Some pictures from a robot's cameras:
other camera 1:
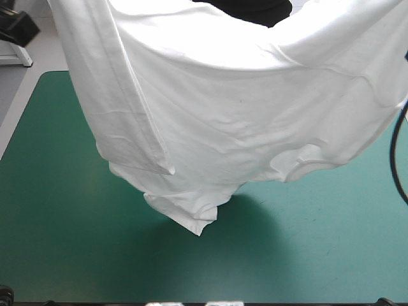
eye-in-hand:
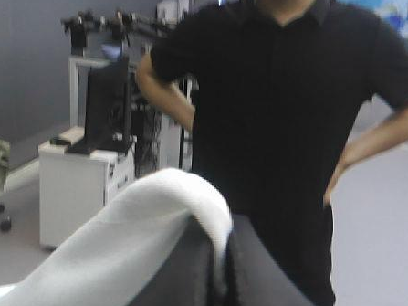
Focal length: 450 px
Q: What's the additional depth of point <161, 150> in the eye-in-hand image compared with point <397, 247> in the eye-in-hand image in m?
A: about 0.474 m
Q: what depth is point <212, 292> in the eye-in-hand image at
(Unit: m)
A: about 0.103 m
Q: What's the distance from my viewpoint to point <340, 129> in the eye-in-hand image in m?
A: about 1.011 m
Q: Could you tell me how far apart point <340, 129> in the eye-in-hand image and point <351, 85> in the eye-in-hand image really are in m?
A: about 0.103 m
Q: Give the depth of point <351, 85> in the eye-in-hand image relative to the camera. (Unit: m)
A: about 0.966 m
